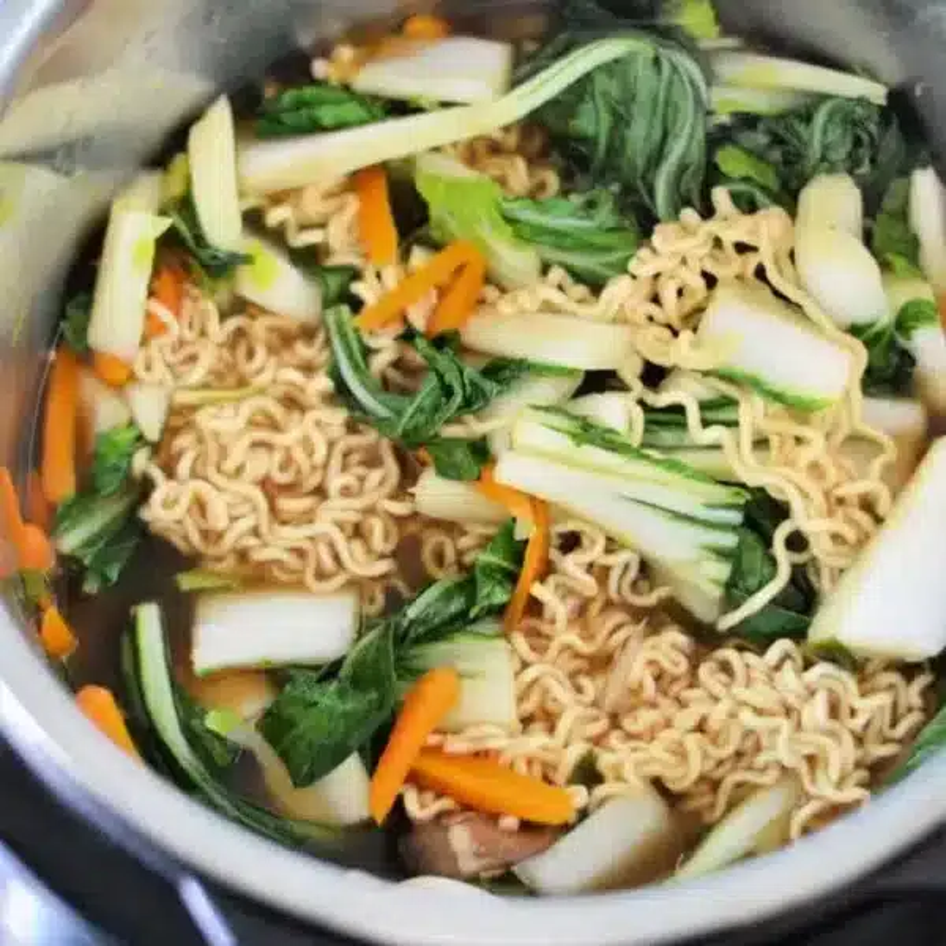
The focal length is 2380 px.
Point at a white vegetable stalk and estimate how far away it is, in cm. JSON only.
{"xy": [415, 128], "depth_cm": 58.1}
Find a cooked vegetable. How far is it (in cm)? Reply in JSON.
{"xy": [511, 109], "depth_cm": 58.4}
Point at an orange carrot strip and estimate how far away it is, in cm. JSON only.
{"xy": [492, 787], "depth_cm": 51.9}
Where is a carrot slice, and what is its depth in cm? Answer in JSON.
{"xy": [412, 735], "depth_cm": 52.3}
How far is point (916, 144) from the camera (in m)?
0.60
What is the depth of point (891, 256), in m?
0.57
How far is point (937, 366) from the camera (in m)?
0.56
